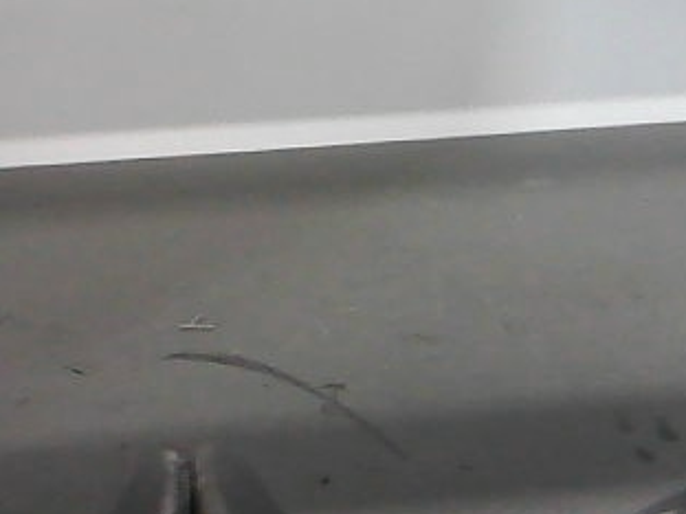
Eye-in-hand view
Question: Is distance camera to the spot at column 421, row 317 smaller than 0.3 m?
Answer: No.

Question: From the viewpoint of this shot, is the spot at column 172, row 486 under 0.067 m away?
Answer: No.

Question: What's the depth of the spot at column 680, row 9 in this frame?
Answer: 1.047 m from the camera.

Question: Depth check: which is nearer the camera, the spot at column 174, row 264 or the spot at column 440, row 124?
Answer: That's the spot at column 174, row 264.

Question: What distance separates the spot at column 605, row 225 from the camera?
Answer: About 0.807 m.

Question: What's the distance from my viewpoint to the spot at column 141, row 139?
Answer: Roughly 0.970 m.

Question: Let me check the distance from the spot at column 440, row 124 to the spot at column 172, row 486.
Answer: It's about 0.948 m.

